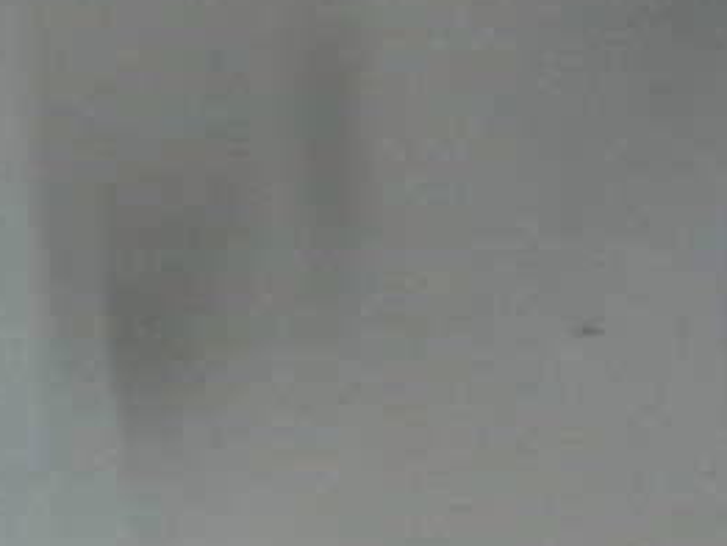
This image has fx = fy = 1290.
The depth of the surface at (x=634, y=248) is 0.203 m.
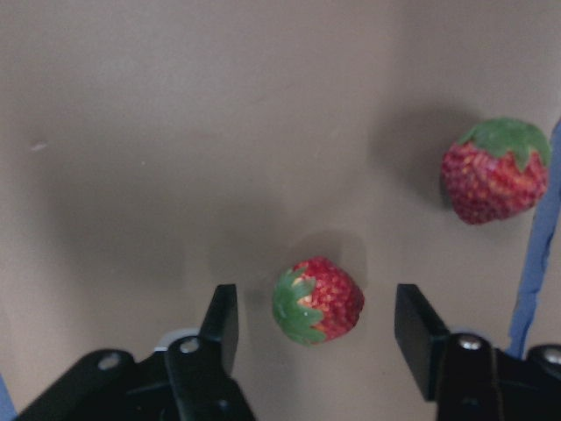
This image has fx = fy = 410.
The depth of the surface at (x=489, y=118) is 0.144 m.
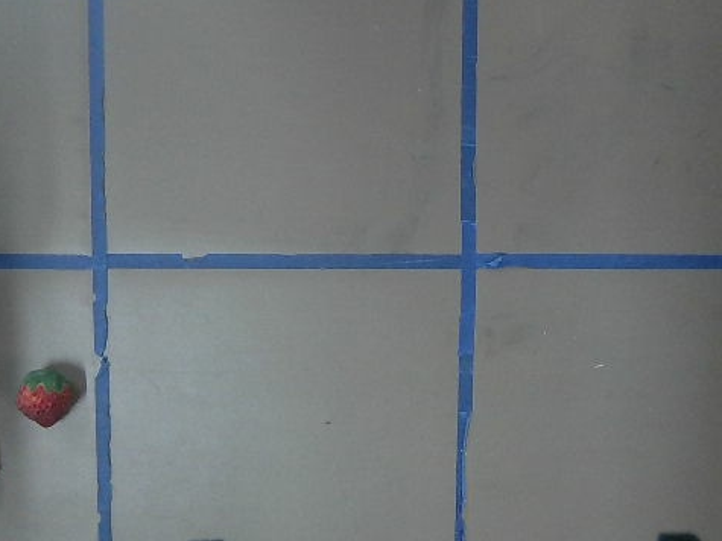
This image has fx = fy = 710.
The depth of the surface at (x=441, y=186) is 0.463 m.
